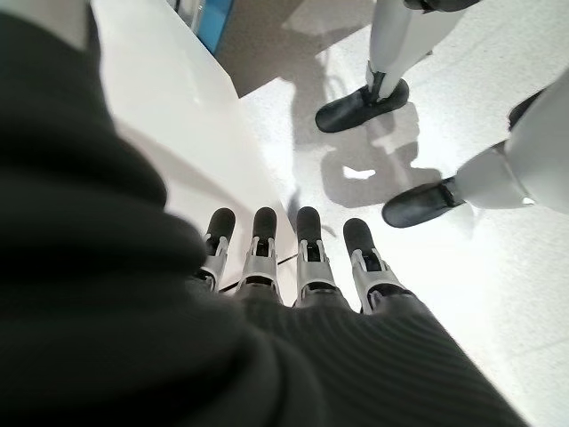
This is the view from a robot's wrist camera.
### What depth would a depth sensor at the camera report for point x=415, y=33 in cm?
29.3 cm.

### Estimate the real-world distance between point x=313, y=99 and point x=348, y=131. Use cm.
10.6 cm.

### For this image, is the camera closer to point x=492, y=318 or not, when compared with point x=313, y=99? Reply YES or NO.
YES.

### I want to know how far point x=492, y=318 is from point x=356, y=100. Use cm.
45.5 cm.

